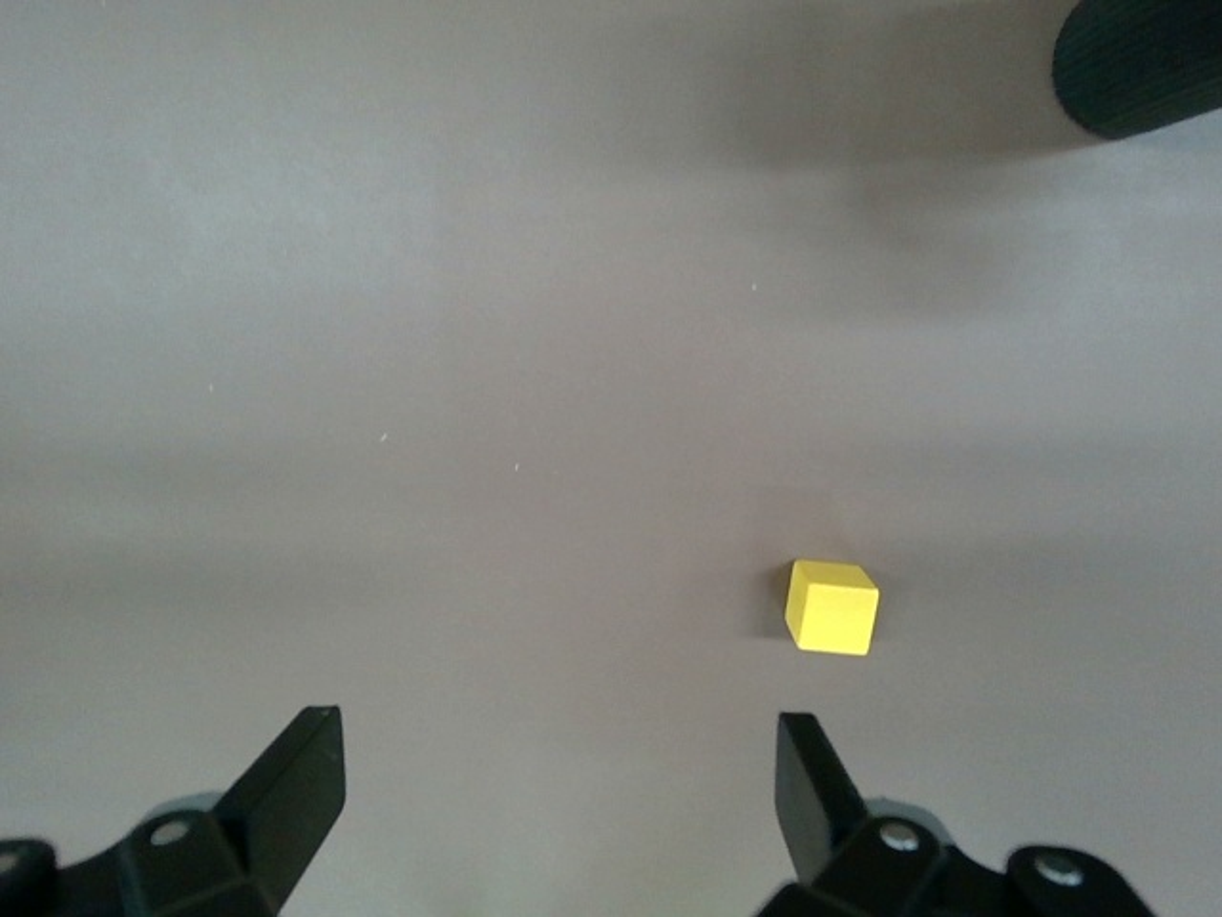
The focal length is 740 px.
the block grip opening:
6.5 centimeters
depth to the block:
50.7 centimeters
